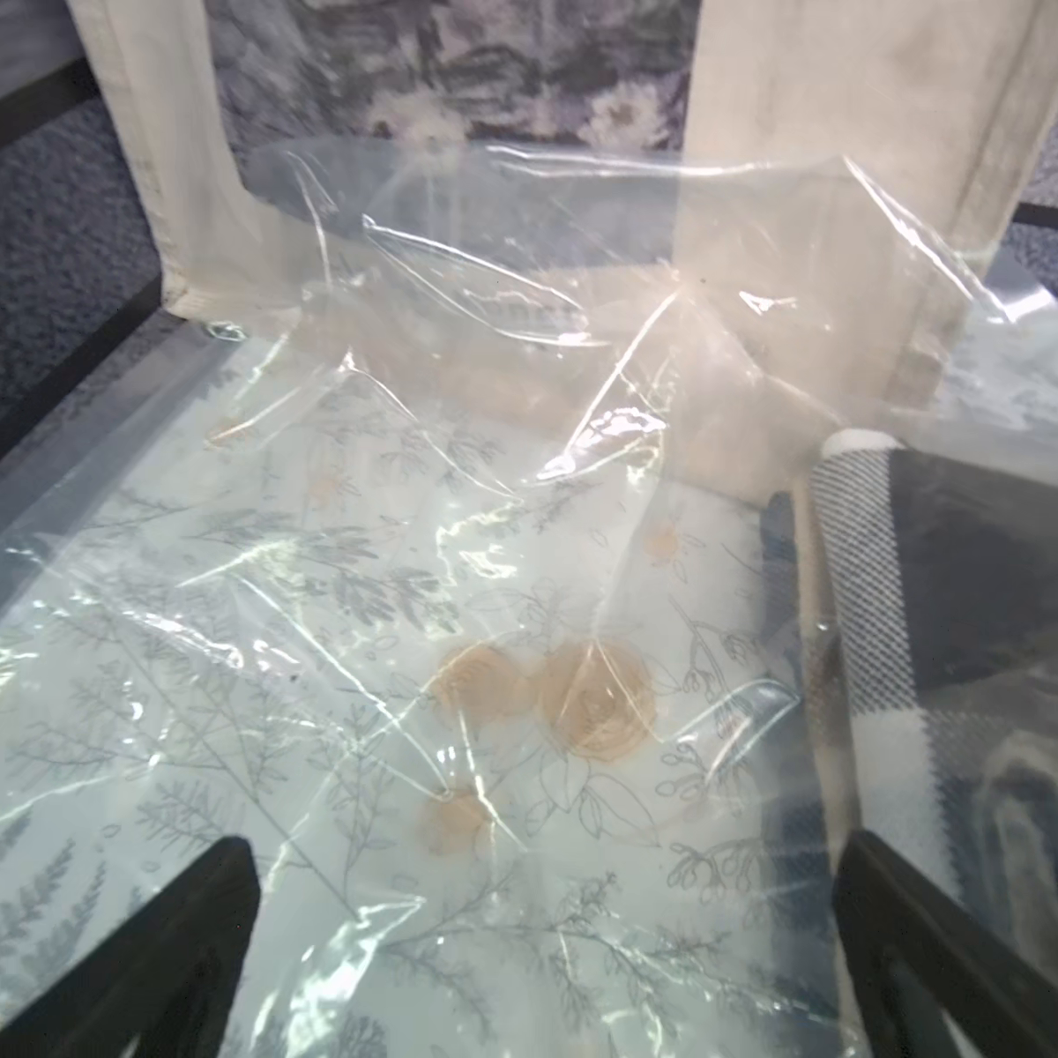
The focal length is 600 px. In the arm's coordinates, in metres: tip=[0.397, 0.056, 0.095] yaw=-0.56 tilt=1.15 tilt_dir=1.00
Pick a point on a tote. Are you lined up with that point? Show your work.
Tote: at (825, 137)
Spot straight below the gripper: (528, 930)
Error right in the picture ≈ 0.075 m
Error up in the picture ≈ 0.148 m
Picture right, in the arm's axes = (cos(yaw), sin(yaw)) = (cos(-0.56), sin(-0.56)) = (0.847, -0.531)
Picture up, in the arm's axes = (-sin(yaw), cos(yaw)) = (0.531, 0.847)
Move = error right * picture right + error up * picture up = 0.075 * (0.847, -0.531) + 0.148 * (0.531, 0.847) = (0.142, 0.086) m
Target = tip + move = (0.397, 0.056) + (0.142, 0.086) = (0.539, 0.142) m
Distance to move = sqrt(0.142^2 + 0.086^2) = 0.166 m
Lined up (within 0.02 m)? 0.166 >= 0.02, so no
